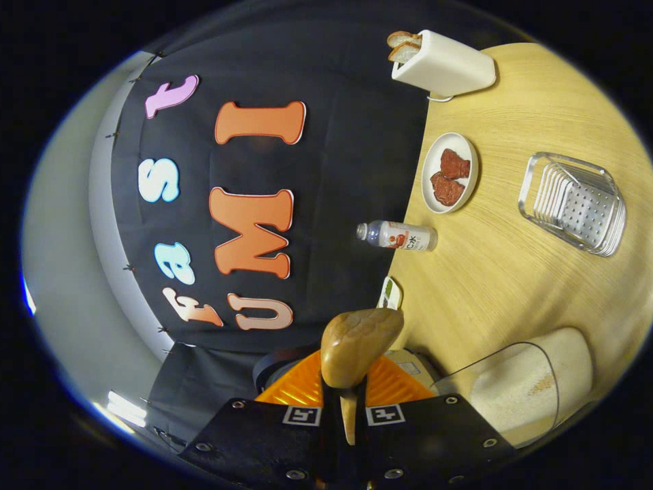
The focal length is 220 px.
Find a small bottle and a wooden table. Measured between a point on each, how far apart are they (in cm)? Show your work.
Small bottle: pixel (398, 236), depth ≈ 46.8 cm
Wooden table: pixel (503, 278), depth ≈ 27.6 cm
Gap in the image plane ≈ 15.6 cm
Depth gap = 46.8 - 27.6 = 19.2 cm
Distance = sqrt(gap in the image plane^2 + depth gap^2) = sqrt(15.6^2 + 19.2^2) = 24.7 cm
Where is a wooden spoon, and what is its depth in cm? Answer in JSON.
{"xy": [358, 344], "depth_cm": 8.5}
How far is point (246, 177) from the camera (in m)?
0.614
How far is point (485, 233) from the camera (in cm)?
33.2
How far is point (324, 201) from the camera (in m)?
0.676
